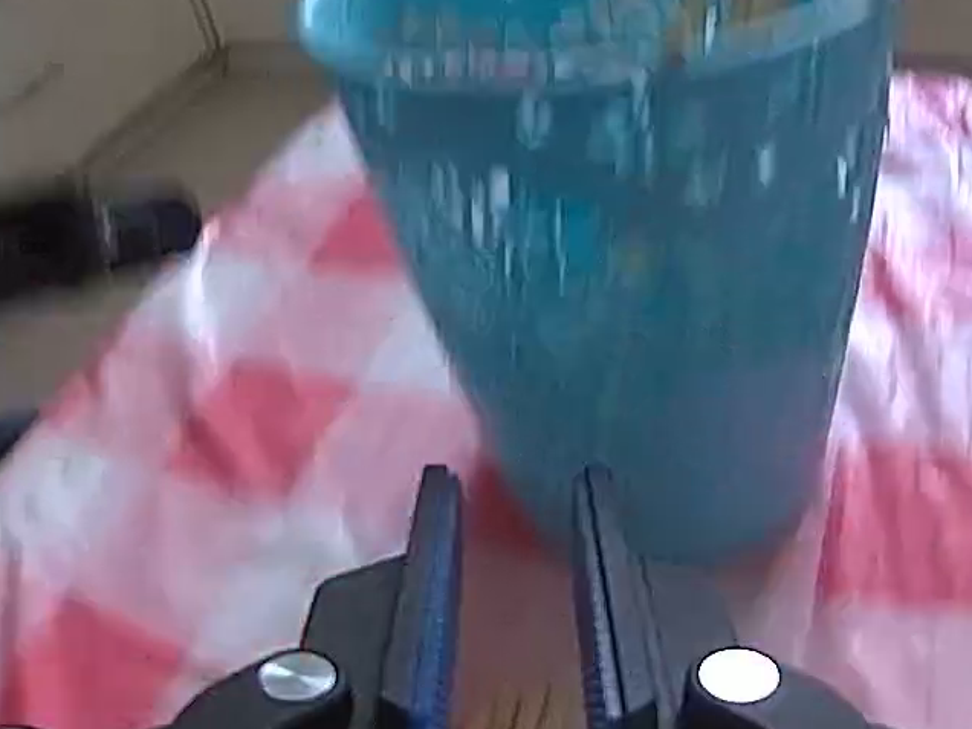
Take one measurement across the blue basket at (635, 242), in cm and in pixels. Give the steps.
Physical size ~ 10.5 cm
Edges: (365, 157), (866, 236)
Size in the image = sqrt((866 - 365)**2 + (236 - 157)**2) = 507 px
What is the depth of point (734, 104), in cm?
14.9
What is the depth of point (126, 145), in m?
1.44
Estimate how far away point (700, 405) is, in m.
0.20
